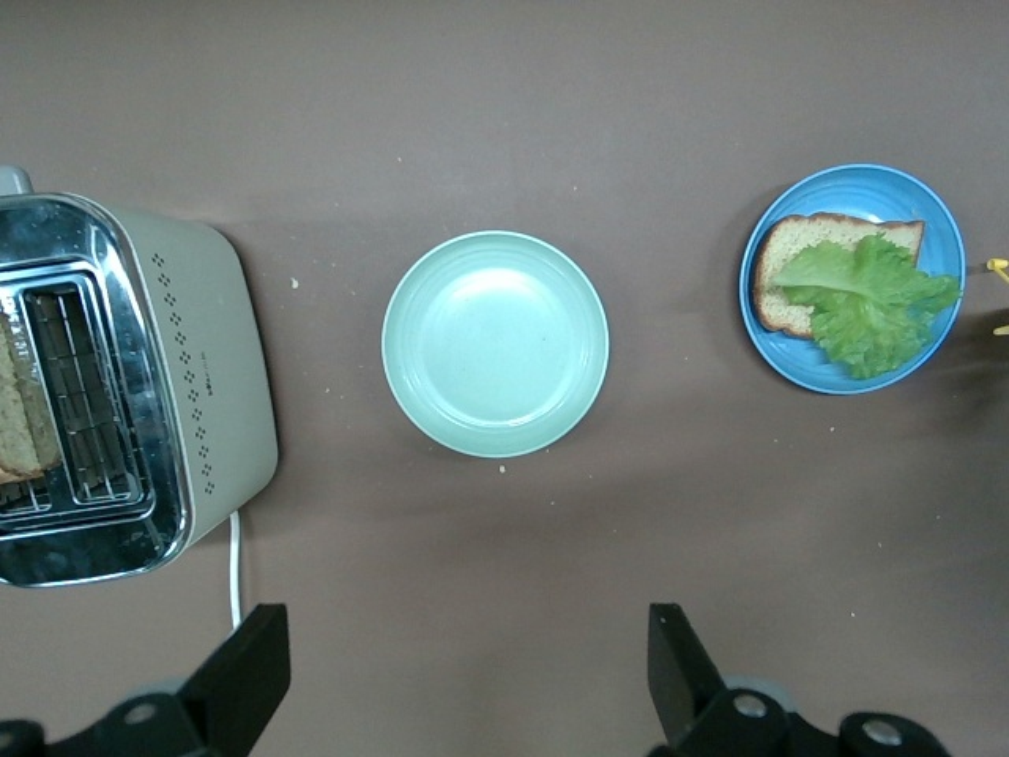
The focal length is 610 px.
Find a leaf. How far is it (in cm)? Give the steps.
Location: (877, 306)
Opposite edges: (825, 241), (920, 350)
Size in the image = sqrt((920 - 825)^2 + (350 - 241)^2) = 145 px
Actual size ≈ 12.6 cm
Depth = focal length * actual size / size in the image = 610 * 12.6 / 145 = 53.0 cm
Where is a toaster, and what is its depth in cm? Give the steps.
Location: (128, 306)
Opposite edges: (138, 210), (138, 573)
Size in the image = 573 - 210 = 363 px
Actual size ≈ 24.0 cm
Depth = focal length * actual size / size in the image = 610 * 24.0 / 363 = 40.3 cm
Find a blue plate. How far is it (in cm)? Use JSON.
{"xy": [874, 193], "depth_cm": 53.6}
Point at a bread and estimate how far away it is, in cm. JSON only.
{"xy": [796, 232], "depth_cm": 52.5}
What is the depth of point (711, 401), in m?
0.569
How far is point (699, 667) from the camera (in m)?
0.117
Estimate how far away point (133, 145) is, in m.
0.529
